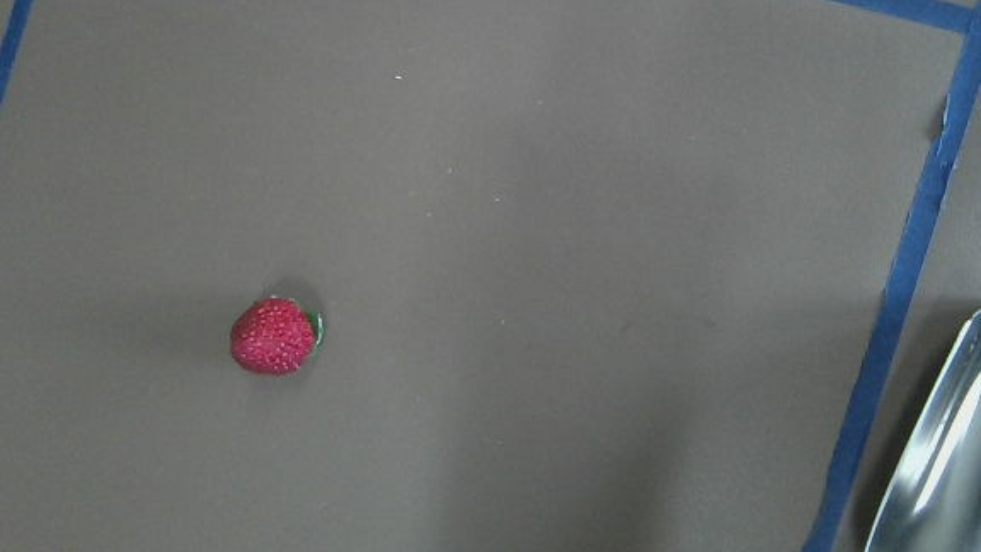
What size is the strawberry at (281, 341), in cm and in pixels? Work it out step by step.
True span: about 3.1 cm
Endpoints: (240, 317), (307, 357)
Span in the image = sqrt((307 - 240)^2 + (357 - 317)^2) = 78 px
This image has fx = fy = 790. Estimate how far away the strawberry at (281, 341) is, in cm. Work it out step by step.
Distance from the camera = focal length * true span / span in the image = 790 * 3.1 / 78 = 31.4 cm
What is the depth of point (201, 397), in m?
0.341
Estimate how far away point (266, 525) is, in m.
0.333
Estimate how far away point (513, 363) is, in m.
0.318
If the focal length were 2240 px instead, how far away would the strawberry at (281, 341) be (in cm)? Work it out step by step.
Distance from the camera = focal length * true span / span in the image = 2240 * 3.1 / 78 = 89.0 cm
